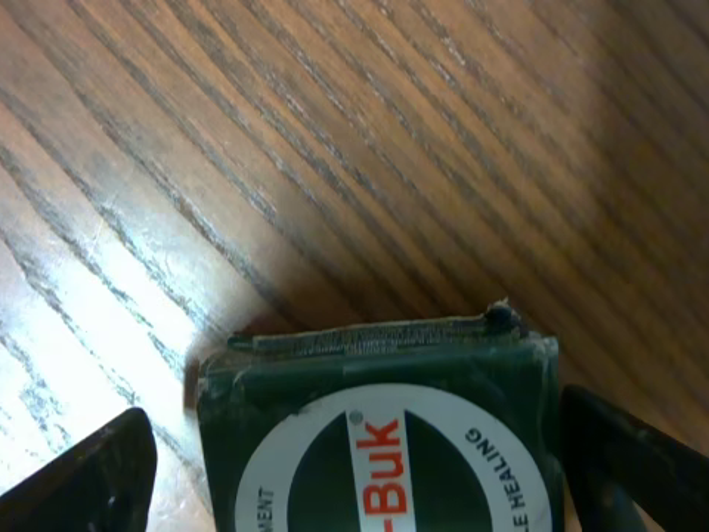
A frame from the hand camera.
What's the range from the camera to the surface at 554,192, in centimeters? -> Roughly 9.9 centimeters.
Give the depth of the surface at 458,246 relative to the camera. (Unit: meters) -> Roughly 0.101 meters.
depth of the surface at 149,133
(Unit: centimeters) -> Roughly 9.7 centimeters.
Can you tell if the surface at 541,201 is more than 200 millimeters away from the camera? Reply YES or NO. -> NO.
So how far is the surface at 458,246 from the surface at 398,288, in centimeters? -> Roughly 1.6 centimeters.
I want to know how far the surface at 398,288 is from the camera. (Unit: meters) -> Roughly 0.103 meters.
